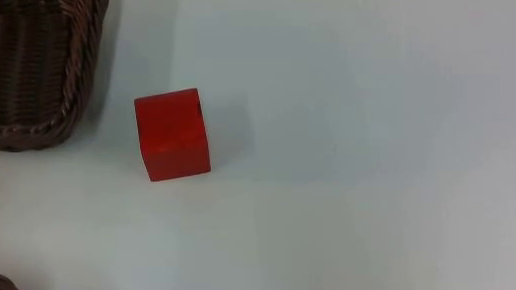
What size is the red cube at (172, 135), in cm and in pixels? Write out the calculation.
Actual span ≈ 6.4 cm
Opposite edges: (165, 94), (179, 176)
Span in pixels = √((179 − 165)² + (176 − 94)²) = 83 px
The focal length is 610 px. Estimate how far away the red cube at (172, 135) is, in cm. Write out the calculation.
Depth = focal length × actual span / span in pixels = 610 × 6.4 / 83 = 47.0 cm
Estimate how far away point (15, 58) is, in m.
0.527
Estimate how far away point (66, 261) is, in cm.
46.7
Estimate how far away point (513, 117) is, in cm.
48.1
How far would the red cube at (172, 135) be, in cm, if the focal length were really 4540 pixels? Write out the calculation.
Depth = focal length × actual span / span in pixels = 4540 × 6.4 / 83 = 350.1 cm
